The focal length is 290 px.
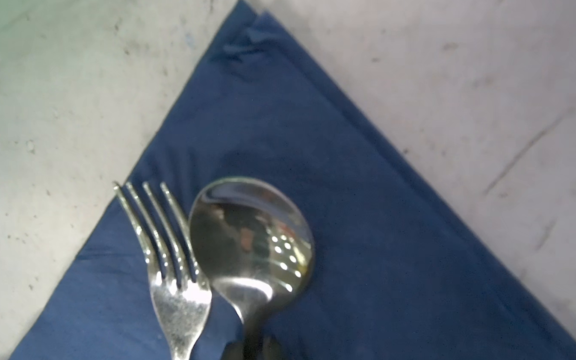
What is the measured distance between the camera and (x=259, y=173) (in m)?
0.080

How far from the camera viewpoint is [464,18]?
69 mm

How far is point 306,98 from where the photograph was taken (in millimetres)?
74

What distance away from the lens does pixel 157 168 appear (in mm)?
84

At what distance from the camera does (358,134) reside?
0.244 feet

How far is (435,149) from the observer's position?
0.248ft

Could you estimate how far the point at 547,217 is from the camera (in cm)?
7.6

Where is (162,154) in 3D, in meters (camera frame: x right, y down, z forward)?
(-0.038, -0.007, 0.083)

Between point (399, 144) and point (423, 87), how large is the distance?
0.013 meters

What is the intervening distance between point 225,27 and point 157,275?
0.076 m

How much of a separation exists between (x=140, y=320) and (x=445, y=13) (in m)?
0.124

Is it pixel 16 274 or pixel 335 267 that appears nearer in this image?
pixel 335 267

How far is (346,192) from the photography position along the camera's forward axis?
0.256 feet

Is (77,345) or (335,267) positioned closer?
(335,267)

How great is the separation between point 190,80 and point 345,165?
0.047 m

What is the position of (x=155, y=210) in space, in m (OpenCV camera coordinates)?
(-0.043, 0.009, 0.088)

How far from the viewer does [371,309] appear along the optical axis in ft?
0.278

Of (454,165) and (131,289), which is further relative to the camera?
(131,289)

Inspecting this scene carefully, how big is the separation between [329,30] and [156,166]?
5.9cm

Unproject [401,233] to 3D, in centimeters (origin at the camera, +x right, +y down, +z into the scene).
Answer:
(2.8, 1.3, 7.9)
